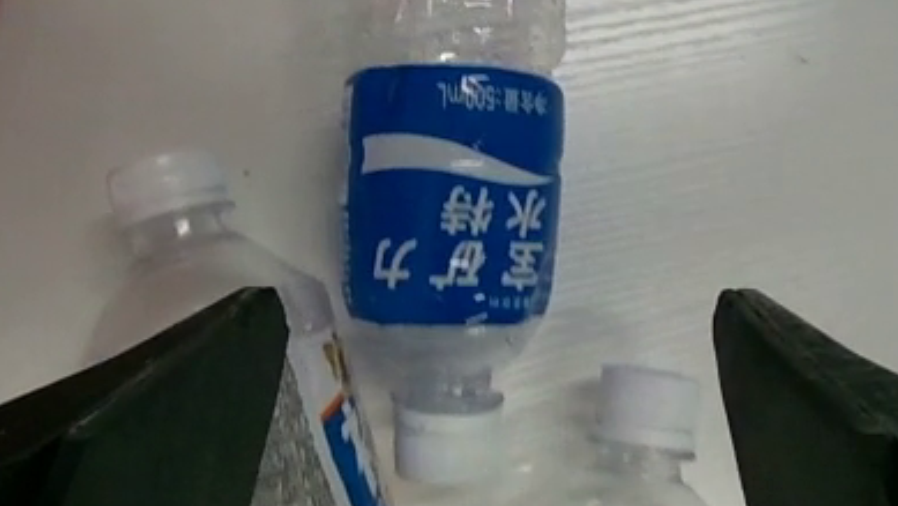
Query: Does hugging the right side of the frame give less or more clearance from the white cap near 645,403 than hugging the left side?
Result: less
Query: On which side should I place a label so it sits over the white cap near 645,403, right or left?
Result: right
